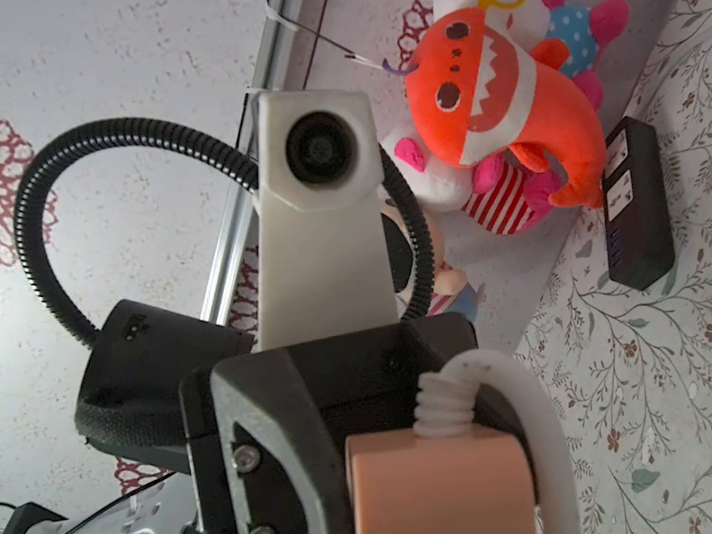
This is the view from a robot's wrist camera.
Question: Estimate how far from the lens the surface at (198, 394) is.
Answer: 0.180 metres from the camera.

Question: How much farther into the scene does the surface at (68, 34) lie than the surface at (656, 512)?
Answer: Around 0.270 metres, I think.

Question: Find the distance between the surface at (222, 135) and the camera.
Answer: Close to 0.660 metres.

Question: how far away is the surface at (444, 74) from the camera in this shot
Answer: 0.490 metres.

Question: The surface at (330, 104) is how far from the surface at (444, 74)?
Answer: Around 0.351 metres, point to point.

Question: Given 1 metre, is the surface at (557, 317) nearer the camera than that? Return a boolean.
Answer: True

